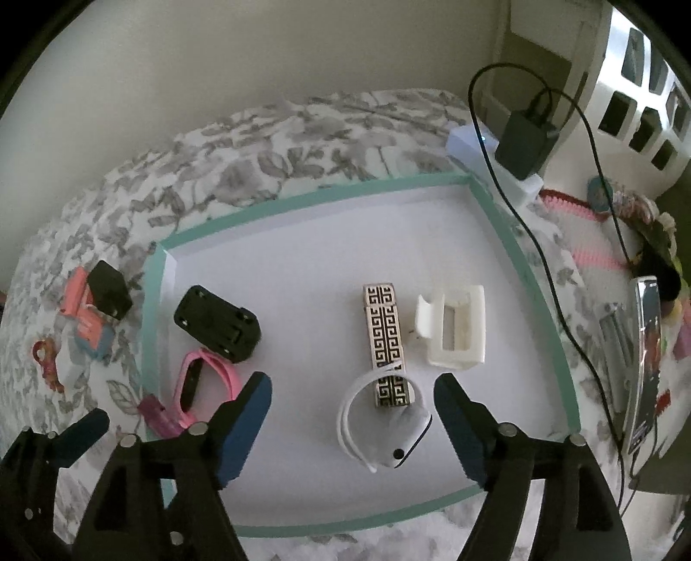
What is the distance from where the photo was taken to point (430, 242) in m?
0.204

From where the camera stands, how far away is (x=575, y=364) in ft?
0.522

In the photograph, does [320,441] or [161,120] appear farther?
[161,120]

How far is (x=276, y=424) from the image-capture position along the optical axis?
0.511 feet

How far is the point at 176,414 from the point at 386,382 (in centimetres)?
14.4

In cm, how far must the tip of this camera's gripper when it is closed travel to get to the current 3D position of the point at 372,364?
3.2

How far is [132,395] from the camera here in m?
0.166

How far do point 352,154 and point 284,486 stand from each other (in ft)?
0.998

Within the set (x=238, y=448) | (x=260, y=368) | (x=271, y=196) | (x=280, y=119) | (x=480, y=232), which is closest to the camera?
(x=238, y=448)

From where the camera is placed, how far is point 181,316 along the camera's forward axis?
0.162 m

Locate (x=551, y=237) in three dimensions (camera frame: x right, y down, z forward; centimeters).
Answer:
(20.6, -6.8, 20.8)

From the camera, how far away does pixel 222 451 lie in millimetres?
63

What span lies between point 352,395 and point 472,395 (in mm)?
85

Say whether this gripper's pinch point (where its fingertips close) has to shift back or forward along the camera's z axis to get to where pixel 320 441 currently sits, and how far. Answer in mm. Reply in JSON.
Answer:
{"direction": "forward", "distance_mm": 22}

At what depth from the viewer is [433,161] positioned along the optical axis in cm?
24.7

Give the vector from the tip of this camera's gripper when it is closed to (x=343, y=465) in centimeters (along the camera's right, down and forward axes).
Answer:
(-0.5, 6.5, 1.5)

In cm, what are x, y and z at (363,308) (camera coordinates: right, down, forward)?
(0.9, 0.3, 18.5)

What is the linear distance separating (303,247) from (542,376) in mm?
212

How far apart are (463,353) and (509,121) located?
8.30 inches

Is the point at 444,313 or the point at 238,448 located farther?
the point at 444,313

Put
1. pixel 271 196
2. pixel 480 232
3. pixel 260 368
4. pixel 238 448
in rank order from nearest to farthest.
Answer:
1. pixel 238 448
2. pixel 260 368
3. pixel 480 232
4. pixel 271 196

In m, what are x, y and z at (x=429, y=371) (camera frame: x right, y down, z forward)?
(0.052, 0.044, 0.165)

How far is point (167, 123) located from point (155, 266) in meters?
0.377

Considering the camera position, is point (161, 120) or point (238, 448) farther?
point (161, 120)

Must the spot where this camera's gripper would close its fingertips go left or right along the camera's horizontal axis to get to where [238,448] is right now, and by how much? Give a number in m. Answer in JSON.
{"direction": "left", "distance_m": 0.038}

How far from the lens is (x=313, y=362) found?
17.1cm

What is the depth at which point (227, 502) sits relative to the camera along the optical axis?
0.133 m
